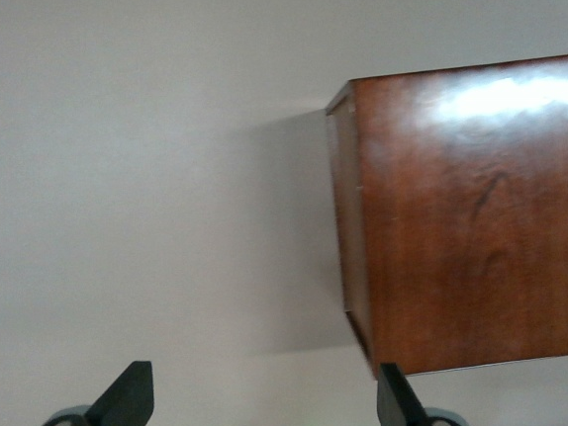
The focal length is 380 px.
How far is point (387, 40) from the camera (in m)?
0.58
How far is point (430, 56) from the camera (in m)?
0.59
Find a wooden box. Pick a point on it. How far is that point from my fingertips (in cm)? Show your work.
Where the fingertips would meet: at (265, 383), depth ≈ 16.4 cm
Wooden box: at (460, 162), depth ≈ 41.2 cm
Ahead = object depth - fingertip depth = 41.2 - 16.4 = 24.8 cm
Right of the fingertips ≈ 19.6 cm
Down from the fingertips ≈ -14.4 cm
Total distance = sqrt(ahead^2 + right^2 + down^2) = sqrt(24.8^2 + 19.6^2 + (-14.4)^2) = 34.7 cm
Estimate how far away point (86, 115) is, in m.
0.59
